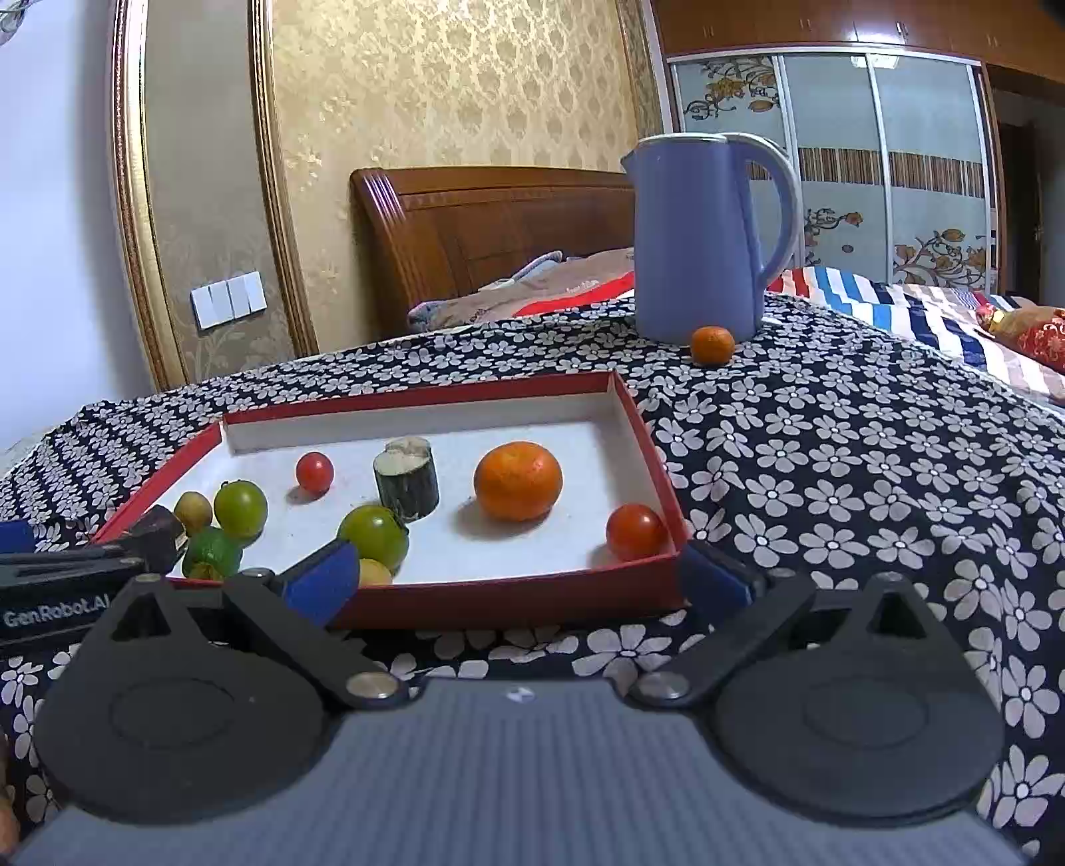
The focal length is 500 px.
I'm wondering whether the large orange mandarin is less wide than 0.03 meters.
No.
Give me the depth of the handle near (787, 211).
0.443 meters.
